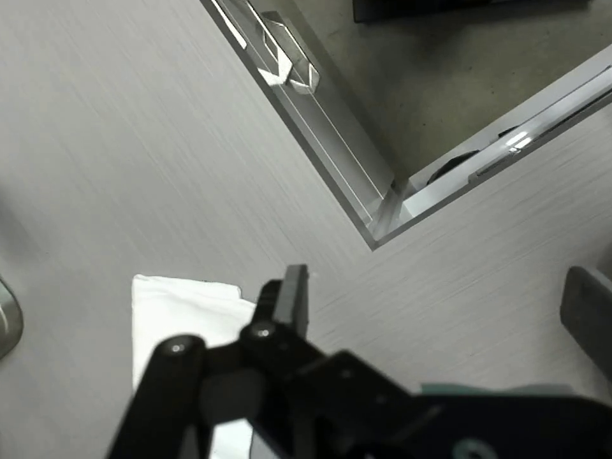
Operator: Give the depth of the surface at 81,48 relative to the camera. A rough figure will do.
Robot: 0.51 m
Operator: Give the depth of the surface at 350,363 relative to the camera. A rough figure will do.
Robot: 0.09 m
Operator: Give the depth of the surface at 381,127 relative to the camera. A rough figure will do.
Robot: 1.34 m
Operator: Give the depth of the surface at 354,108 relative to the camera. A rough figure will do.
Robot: 1.35 m
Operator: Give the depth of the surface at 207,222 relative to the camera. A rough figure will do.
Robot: 0.51 m
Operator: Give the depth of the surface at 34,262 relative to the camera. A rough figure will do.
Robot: 0.60 m
